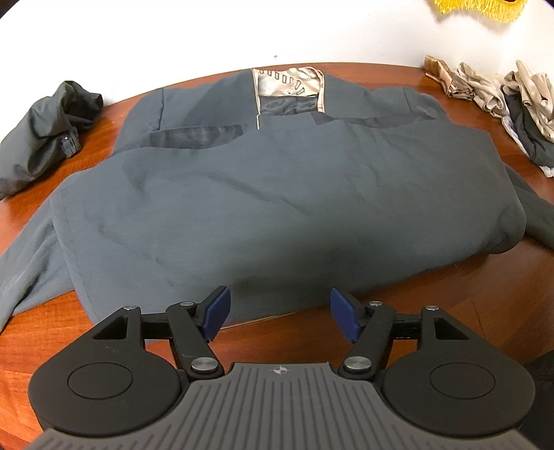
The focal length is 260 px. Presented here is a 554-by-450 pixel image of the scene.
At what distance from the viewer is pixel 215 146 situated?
0.308 meters

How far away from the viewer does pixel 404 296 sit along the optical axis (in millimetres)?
233

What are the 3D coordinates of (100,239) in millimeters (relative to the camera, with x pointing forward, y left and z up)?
(218, 190, -11)

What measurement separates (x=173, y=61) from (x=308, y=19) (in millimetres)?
285

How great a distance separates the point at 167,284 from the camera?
20.6 cm

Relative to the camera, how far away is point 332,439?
1.49 inches

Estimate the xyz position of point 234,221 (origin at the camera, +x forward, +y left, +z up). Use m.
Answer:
(0.239, 0.046, 0.007)

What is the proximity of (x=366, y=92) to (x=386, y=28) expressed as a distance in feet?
0.859

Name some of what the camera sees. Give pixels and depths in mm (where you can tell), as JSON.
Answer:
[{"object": "grey-blue jacket", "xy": [277, 194], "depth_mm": 257}, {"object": "round wooden table", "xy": [467, 294], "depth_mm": 233}, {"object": "crumpled dark garment", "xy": [45, 132]}]

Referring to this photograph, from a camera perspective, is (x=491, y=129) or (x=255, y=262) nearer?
(x=255, y=262)

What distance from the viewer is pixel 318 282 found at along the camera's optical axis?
21.2 cm

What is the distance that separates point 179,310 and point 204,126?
0.288 meters

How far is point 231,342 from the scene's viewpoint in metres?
0.209

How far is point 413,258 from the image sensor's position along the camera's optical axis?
0.215m

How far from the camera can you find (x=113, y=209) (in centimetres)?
24.1

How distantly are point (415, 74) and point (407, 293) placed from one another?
59.2 centimetres

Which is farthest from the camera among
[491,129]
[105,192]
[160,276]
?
[491,129]

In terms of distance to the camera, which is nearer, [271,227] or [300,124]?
[271,227]
